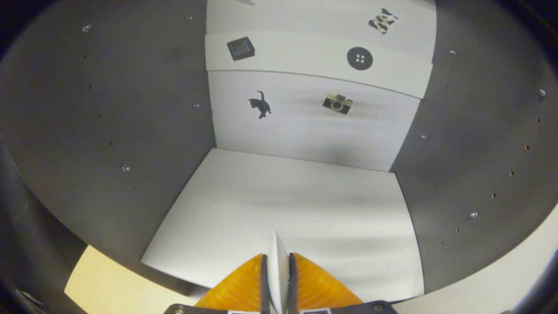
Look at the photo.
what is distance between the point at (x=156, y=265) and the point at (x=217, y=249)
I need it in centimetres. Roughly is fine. Around 8 centimetres.
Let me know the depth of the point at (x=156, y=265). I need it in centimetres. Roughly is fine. Around 17 centimetres.
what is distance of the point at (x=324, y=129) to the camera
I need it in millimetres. Around 330 millimetres.
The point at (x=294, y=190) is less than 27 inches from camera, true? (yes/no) Yes.
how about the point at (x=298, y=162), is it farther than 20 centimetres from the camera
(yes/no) Yes.
